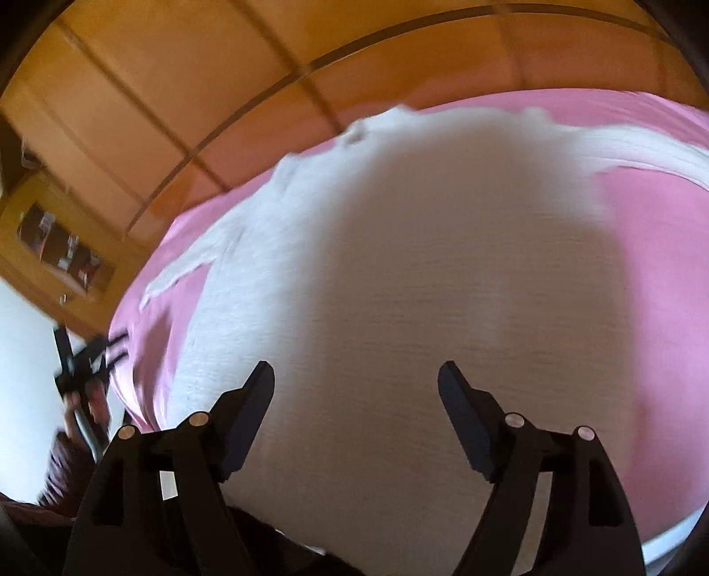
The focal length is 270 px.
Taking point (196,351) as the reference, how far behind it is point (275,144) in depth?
approximately 8.8 in
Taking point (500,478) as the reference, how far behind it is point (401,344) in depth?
approximately 4.5 in
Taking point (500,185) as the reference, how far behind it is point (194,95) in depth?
approximately 7.1 in
